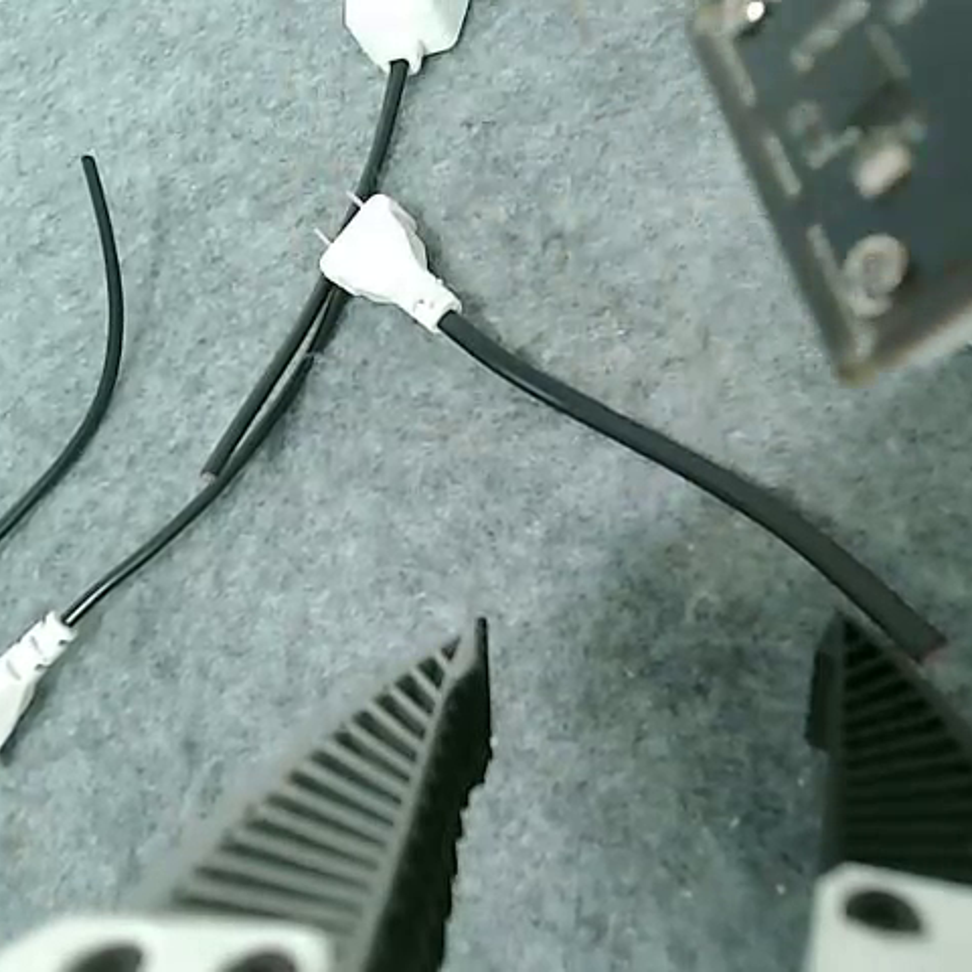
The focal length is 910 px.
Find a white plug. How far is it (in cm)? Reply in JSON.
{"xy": [391, 29], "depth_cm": 21.1}
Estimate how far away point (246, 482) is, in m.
0.19
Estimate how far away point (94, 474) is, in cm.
21.0
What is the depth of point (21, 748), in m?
0.19
